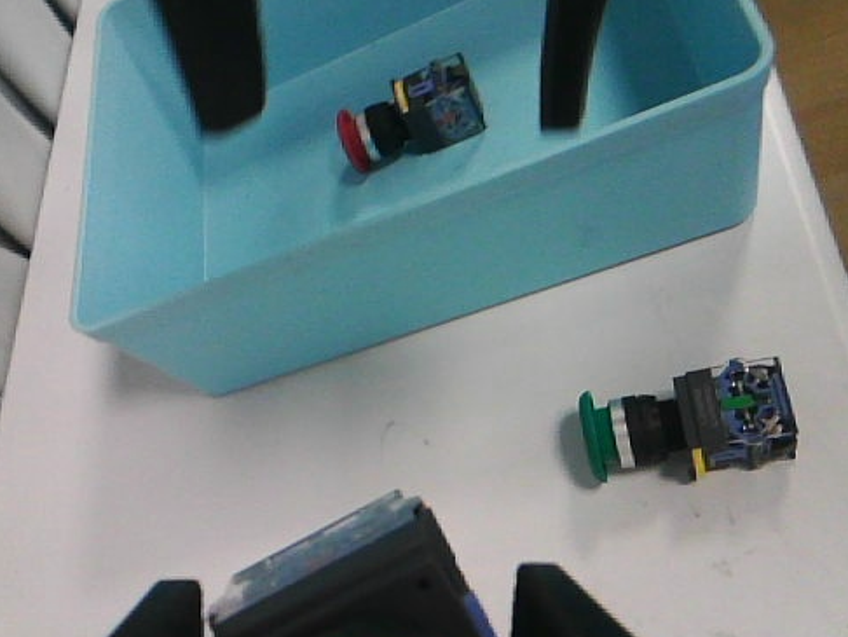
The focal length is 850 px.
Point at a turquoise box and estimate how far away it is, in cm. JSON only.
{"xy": [409, 241], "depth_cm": 36.0}
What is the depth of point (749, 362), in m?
0.327
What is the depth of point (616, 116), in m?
0.436
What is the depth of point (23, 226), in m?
0.594
